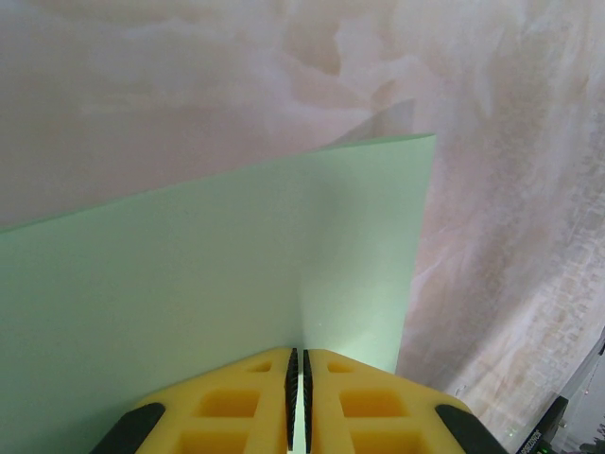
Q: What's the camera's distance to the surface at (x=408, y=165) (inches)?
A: 3.8 in
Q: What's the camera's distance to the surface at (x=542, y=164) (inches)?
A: 6.3 in
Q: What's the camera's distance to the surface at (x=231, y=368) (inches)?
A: 3.1 in
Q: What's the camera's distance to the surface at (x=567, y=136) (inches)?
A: 6.7 in
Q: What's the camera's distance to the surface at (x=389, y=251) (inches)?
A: 4.1 in
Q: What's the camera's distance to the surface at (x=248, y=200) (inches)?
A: 2.7 in
